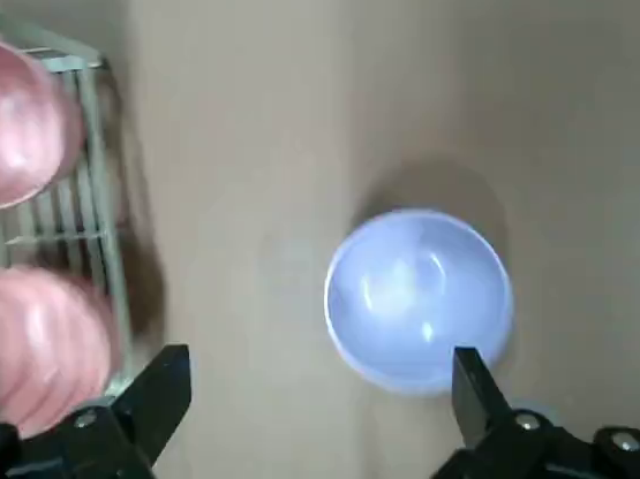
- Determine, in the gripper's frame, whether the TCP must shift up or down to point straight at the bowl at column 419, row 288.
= down
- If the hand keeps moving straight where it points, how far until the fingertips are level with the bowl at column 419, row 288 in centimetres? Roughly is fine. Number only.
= 19
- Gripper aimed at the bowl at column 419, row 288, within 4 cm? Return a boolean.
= false
